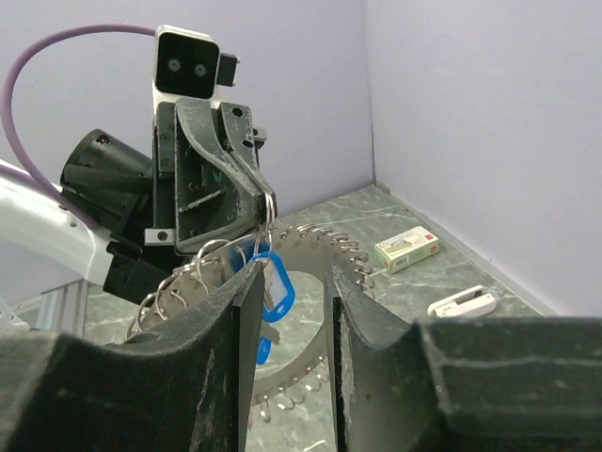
Question: Can I get the width of the green-and-white box at (406, 249) in centimeters? No need to be exact. Format: JSON
Answer: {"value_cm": 6}

Question: What's the spatial distance between the green-and-white box at (406, 249) and the white stapler at (468, 303) in centimeters? No need to be exact. Format: JSON
Answer: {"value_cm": 15}

Question: How long is the green-and-white box at (406, 249) in centimeters? No need to be exact. Format: JSON
Answer: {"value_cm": 12}

Question: From this vantage point, how far off is the white stapler at (468, 303) in centimeters? No need to be exact. Format: JSON
Answer: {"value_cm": 58}

